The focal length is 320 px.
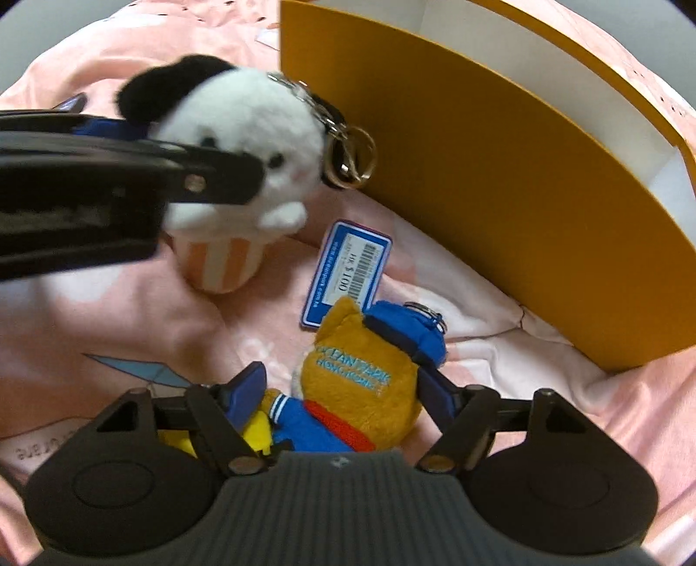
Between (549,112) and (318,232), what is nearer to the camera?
(549,112)

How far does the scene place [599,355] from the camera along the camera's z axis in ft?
0.567

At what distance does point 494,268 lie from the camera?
17.9 cm

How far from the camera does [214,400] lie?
0.080 metres

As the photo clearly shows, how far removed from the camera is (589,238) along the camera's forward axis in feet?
0.395

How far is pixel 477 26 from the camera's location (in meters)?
0.213

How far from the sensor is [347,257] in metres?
0.164

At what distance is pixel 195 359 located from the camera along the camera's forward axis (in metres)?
0.147

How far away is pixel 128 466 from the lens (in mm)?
47

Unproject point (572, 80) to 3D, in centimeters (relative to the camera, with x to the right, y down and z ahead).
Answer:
(20.8, -19.7, 20.0)

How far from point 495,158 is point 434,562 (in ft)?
0.467

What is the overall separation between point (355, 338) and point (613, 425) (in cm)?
19.0

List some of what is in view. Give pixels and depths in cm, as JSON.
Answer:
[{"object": "orange Ocean Park plush", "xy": [361, 388], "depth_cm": 13.0}, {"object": "blue price tag", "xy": [348, 272], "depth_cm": 16.4}, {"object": "open box", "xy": [500, 183], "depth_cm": 13.2}]

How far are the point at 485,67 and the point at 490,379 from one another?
16.5 centimetres

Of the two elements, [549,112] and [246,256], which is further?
[246,256]

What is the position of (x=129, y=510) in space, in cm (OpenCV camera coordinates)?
(-3.9, 3.9, 3.7)

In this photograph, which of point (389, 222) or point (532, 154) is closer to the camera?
point (532, 154)

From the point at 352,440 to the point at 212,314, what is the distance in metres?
0.093
